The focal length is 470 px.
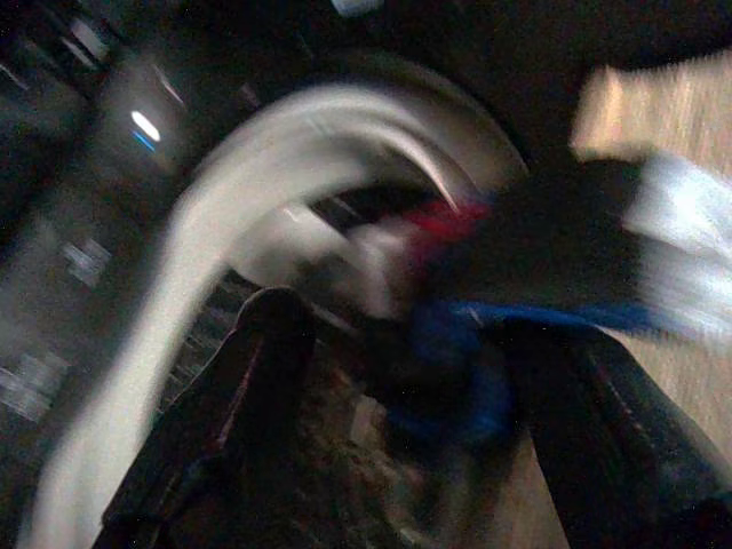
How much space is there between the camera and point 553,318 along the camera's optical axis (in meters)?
0.08

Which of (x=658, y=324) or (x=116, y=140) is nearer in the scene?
(x=658, y=324)

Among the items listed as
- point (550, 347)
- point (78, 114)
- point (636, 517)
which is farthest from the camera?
point (78, 114)

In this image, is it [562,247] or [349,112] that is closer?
[562,247]

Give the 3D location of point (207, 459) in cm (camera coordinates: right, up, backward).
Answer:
(-2.2, -2.5, -6.2)

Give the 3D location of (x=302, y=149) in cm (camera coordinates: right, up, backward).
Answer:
(-5.3, 9.8, -36.5)

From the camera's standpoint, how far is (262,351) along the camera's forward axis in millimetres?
75

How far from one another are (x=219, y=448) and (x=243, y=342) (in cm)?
1.9

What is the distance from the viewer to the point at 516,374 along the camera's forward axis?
85 mm

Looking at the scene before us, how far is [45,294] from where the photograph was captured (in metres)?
0.32

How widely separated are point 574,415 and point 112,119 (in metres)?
0.34

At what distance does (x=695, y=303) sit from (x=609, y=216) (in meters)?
0.02

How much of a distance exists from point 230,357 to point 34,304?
0.32 m

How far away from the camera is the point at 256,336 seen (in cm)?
7.8

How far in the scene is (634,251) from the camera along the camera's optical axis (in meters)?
0.07

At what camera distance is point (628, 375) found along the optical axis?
0.07 metres

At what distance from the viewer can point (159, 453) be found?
6.2cm

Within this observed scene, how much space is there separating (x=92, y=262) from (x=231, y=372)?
319mm

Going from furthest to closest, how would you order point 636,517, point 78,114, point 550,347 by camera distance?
point 78,114
point 550,347
point 636,517

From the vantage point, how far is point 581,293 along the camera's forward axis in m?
0.07

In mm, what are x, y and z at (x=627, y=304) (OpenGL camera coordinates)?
(37, -4, -67)

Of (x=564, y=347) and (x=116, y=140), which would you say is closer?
(x=564, y=347)

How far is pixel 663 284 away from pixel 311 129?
1.063 ft
